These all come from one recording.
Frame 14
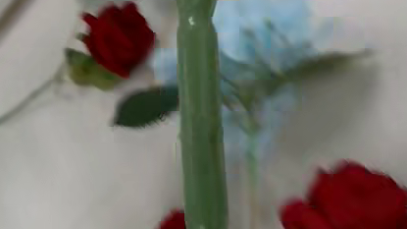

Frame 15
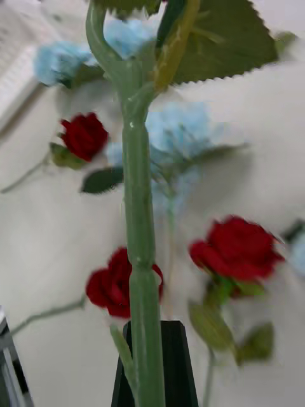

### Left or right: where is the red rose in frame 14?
left

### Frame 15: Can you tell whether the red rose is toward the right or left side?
left

